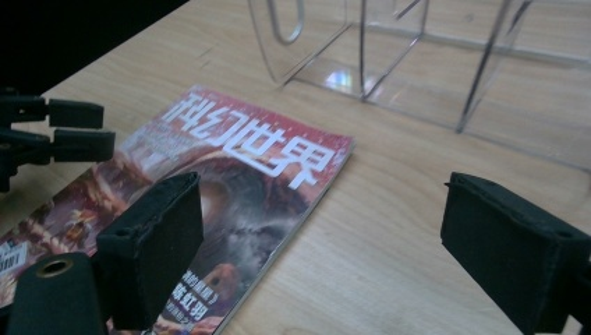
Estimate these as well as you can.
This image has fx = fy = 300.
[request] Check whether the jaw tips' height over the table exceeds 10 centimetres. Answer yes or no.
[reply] No.
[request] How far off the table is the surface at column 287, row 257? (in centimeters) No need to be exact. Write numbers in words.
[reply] Zero centimetres.
